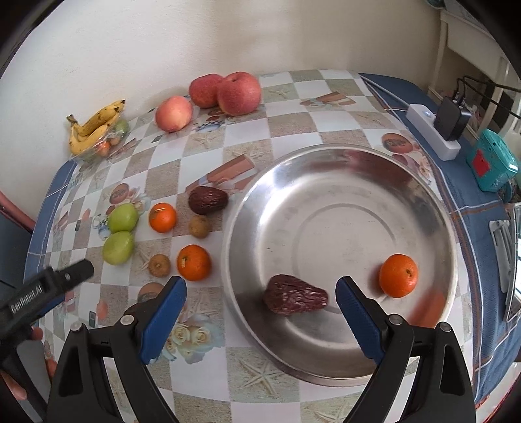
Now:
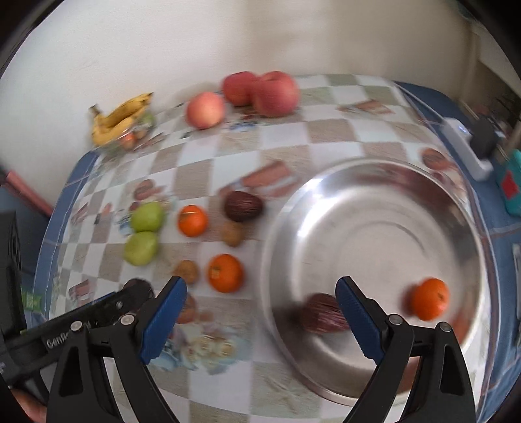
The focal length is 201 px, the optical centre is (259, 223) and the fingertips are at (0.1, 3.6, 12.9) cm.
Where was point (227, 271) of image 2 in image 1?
[193, 260]
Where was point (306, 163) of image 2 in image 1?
[267, 155]
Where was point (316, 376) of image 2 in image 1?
[289, 359]
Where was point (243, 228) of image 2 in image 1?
[209, 220]
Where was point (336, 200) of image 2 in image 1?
[294, 187]
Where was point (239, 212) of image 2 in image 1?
[205, 205]
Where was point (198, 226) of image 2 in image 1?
[167, 222]
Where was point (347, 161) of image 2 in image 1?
[305, 150]
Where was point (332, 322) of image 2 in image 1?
[296, 302]
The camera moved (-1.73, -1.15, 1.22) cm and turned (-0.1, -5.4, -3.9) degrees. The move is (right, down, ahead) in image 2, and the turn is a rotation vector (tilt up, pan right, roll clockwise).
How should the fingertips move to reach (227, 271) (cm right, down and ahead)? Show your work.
Match in image 1: (193, 260)
Lens distortion: too large to triangulate
Depth by eye ≈ 16.5 cm
Right of the camera ≈ -2.8 cm
Down from the camera ≈ 4.1 cm
From the fingertips = (right, down, depth) − fingertips = (-2.8, 4.1, 16.5) − (0.1, 3.6, 12.9) = (-2.9, 0.5, 3.6) cm
Between the fingers? no
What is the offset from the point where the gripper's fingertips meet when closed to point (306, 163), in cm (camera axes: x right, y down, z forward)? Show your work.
Match in image 1: (267, 155)
Lens distortion: too large to triangulate
Depth by eye ≈ 22.0 cm
Right of the camera ≈ 5.4 cm
Down from the camera ≈ -7.0 cm
From the fingertips = (right, down, depth) − fingertips = (5.4, -7.0, 22.0) − (0.1, 3.6, 12.9) = (5.3, -10.6, 9.1) cm
Between the fingers? no
